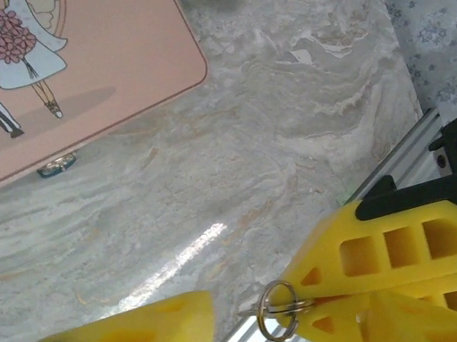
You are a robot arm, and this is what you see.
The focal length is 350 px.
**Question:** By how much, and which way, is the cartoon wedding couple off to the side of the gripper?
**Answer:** Left by 0.145 metres

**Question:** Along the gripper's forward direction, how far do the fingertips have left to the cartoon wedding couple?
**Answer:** Around 0.133 metres

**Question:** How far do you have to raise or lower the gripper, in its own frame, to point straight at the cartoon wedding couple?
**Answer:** Up by 0.046 metres

